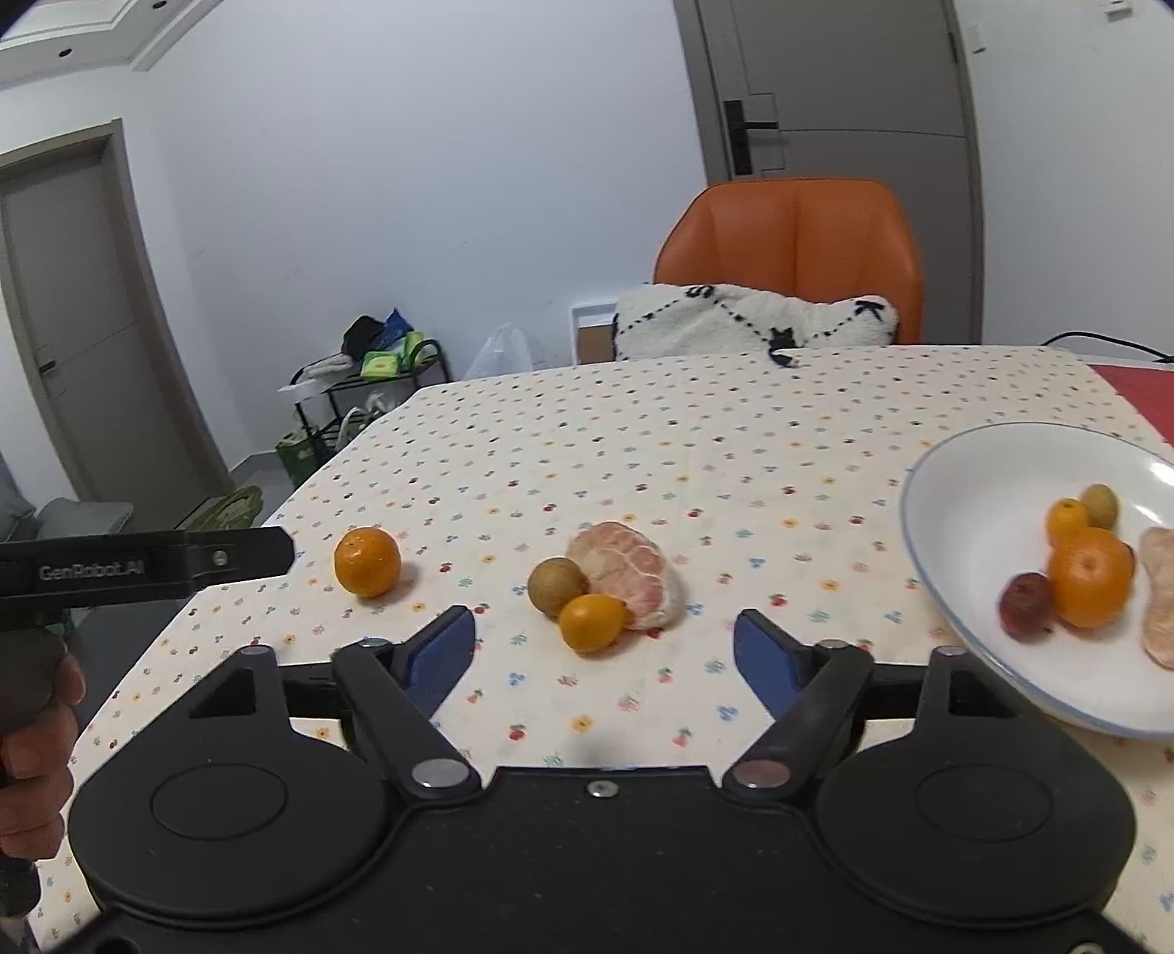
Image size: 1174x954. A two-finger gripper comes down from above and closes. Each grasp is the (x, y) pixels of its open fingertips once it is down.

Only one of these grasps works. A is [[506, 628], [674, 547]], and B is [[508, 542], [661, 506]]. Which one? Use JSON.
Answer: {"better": "A", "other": "misses"}

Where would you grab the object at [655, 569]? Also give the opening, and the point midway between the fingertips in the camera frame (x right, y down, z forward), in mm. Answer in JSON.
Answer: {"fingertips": [[511, 613], [691, 569]], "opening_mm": 85, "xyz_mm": [-1, 49, 246]}

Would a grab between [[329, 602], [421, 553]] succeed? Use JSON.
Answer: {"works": true}

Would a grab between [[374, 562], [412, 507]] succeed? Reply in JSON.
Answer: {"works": false, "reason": "finger_hits_object"}

